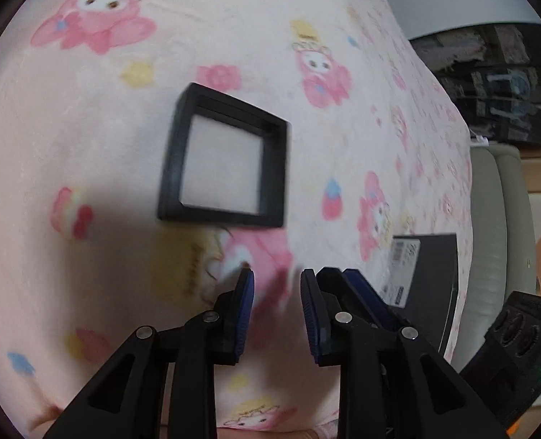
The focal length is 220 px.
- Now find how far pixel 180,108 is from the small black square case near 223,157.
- About 0.039 m
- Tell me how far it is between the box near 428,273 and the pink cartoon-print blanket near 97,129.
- About 0.355 m
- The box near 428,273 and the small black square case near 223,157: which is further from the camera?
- The box
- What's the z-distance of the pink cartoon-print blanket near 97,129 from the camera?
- About 0.079 m
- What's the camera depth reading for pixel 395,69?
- About 0.355 m
